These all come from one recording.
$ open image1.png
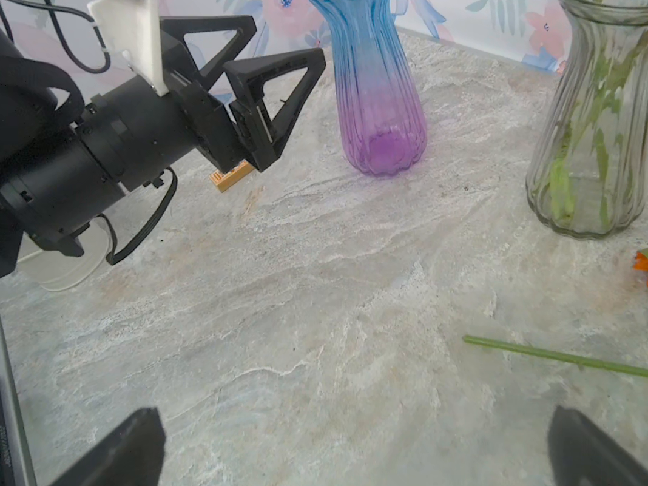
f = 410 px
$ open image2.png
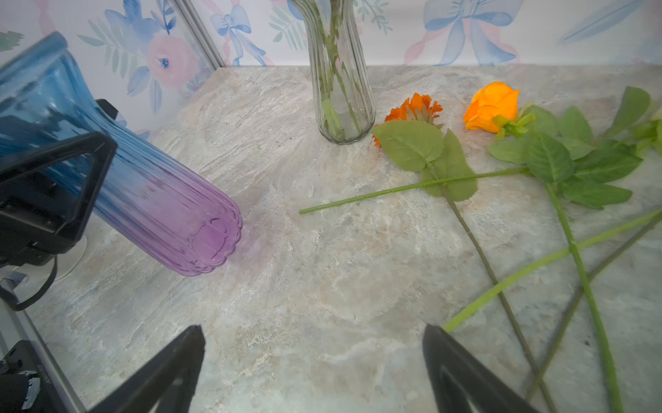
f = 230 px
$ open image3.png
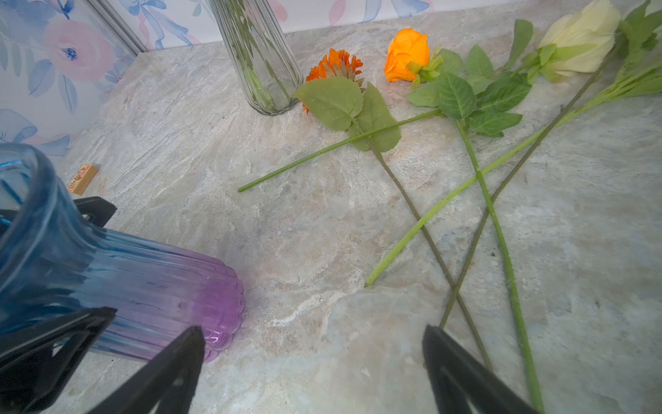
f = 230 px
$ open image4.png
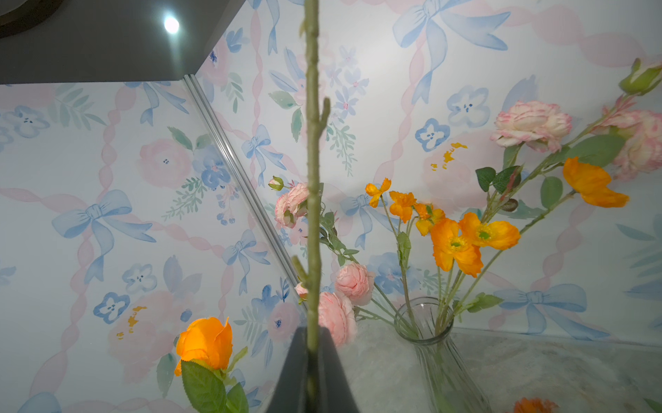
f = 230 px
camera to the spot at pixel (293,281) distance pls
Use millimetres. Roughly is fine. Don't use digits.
Nine hundred twenty-two millimetres.
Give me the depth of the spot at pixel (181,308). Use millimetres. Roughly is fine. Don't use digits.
Six hundred twenty-one millimetres.
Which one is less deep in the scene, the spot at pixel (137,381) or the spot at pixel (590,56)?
The spot at pixel (590,56).
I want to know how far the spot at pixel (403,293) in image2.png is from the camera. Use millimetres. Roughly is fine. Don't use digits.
Two hundred seventy millimetres.
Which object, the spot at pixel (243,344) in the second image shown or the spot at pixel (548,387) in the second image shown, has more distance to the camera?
The spot at pixel (243,344) in the second image shown.
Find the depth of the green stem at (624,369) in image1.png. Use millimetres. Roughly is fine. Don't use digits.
Three hundred five millimetres.
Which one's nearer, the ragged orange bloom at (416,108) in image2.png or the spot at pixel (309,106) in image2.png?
The ragged orange bloom at (416,108) in image2.png.
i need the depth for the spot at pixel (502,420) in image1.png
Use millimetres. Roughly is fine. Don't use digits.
Three hundred seventeen millimetres.
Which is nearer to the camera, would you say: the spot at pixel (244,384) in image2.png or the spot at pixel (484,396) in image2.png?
The spot at pixel (484,396) in image2.png.
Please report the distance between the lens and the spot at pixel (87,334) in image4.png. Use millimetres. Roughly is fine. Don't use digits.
Four hundred sixty-nine millimetres.
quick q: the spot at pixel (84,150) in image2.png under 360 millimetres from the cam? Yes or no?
Yes.
